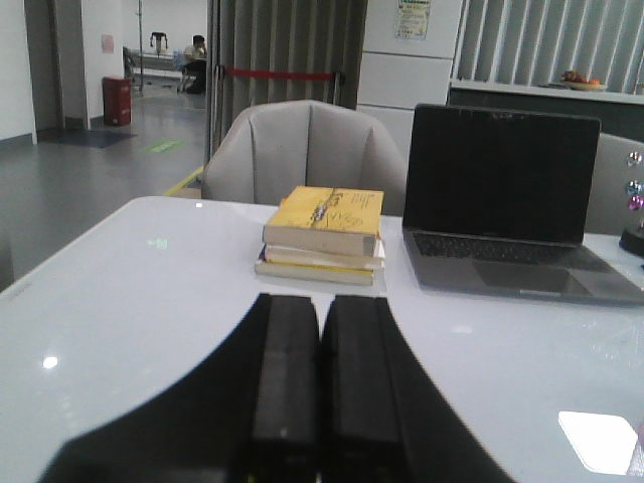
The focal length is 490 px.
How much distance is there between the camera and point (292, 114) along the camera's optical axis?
1.18 m

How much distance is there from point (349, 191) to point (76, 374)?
0.49m

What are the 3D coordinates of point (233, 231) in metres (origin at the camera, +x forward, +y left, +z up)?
(0.776, 0.140, -0.020)

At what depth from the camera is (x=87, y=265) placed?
2.048 feet

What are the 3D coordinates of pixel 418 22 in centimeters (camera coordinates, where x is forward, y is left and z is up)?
(313.5, -60.1, 124.1)

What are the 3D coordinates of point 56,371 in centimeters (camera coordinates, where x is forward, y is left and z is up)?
(42.2, 22.6, -13.0)

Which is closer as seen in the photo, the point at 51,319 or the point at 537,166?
the point at 51,319

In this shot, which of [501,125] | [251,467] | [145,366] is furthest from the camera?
[501,125]

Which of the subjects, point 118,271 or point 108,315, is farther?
point 118,271

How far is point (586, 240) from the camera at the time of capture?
2.902 ft

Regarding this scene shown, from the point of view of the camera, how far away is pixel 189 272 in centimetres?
62.7

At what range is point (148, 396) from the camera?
15.82 inches

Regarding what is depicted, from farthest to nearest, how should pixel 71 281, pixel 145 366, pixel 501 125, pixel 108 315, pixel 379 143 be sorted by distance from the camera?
pixel 379 143
pixel 501 125
pixel 71 281
pixel 108 315
pixel 145 366

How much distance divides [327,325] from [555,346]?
1.642 ft

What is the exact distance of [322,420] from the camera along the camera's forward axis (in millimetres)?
75

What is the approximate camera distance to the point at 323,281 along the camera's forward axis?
24.95 inches

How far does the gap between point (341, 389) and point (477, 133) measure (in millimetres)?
787

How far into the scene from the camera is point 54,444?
1.141 feet

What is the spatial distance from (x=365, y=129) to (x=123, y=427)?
1144mm

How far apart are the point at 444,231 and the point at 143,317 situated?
1.663 ft

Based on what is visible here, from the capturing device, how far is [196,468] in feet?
0.20

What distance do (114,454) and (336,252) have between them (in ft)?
1.86
